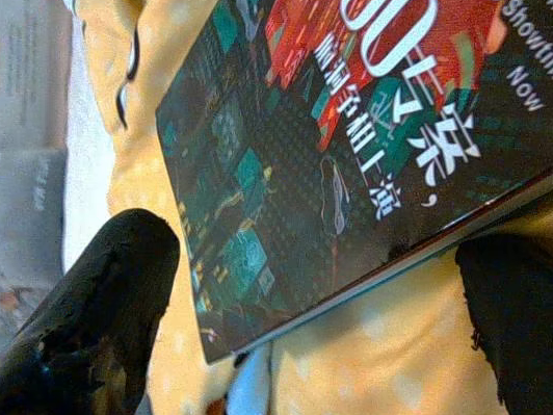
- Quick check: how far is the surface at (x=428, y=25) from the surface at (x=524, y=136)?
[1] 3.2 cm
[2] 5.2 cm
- 1
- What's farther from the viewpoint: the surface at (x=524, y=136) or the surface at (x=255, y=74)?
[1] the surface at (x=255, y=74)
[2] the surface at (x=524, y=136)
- 1
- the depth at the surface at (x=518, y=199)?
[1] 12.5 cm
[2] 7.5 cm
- 2
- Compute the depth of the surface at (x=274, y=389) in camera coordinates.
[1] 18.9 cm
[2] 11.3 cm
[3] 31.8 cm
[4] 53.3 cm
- 1
